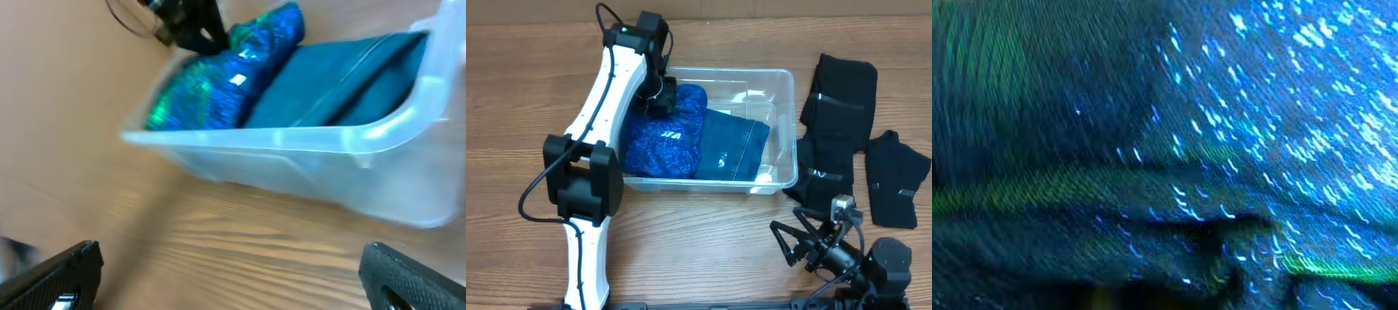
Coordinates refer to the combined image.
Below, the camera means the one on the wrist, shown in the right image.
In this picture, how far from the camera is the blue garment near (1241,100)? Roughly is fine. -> 8 cm
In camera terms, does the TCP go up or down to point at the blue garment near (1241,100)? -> Up
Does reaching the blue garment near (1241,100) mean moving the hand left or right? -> Right
